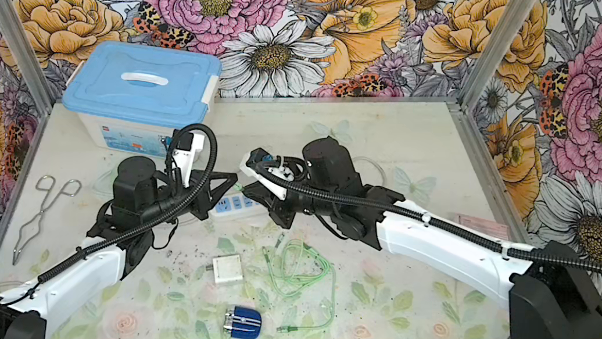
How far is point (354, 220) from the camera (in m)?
0.628
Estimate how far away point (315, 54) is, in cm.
116.6
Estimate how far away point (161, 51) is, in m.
1.124
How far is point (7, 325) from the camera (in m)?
0.464
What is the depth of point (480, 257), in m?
0.497
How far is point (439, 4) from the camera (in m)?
1.056
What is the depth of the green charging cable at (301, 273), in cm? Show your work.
Endpoints: (270, 278), (332, 268)
Real size ≈ 13.0 cm
Size in the image = √((332 − 270)² + (278 − 268)²) = 63 px
Focal length ≈ 440 px
Distance = focal length × real size / size in the image = 440 × 13.0 / 63 = 90.8 cm
